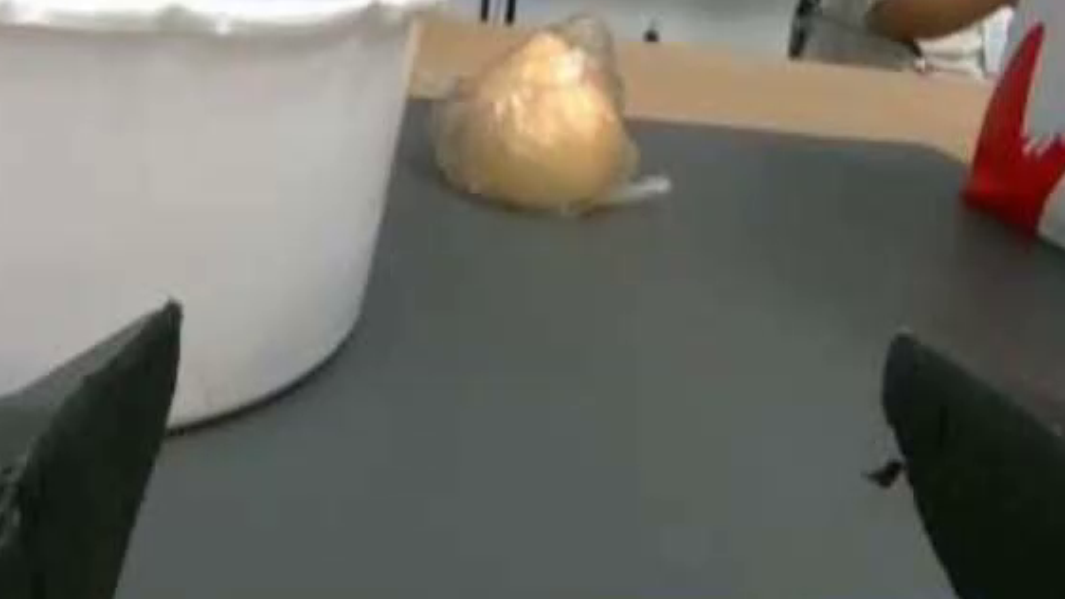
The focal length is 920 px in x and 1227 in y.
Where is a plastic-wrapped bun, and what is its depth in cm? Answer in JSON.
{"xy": [531, 135], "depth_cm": 42.5}
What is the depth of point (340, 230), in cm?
28.9
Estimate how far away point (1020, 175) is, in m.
0.516
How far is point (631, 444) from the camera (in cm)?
32.8
